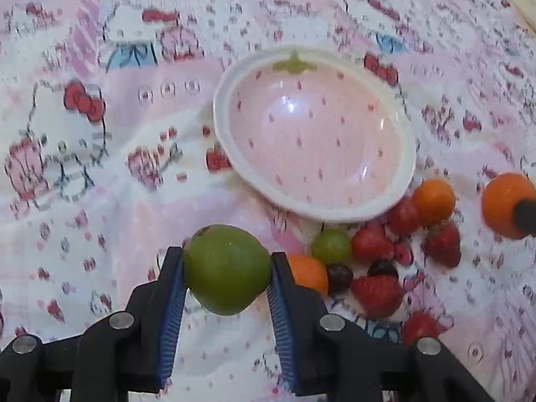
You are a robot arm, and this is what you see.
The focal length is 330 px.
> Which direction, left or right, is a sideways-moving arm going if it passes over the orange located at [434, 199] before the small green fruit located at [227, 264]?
Left
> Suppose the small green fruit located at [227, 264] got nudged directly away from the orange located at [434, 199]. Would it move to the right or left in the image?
Left
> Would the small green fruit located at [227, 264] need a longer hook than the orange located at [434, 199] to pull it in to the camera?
No
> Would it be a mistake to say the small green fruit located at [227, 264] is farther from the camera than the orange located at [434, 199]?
Yes
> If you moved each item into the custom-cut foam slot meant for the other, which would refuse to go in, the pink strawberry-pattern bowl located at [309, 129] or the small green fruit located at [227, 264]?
The pink strawberry-pattern bowl
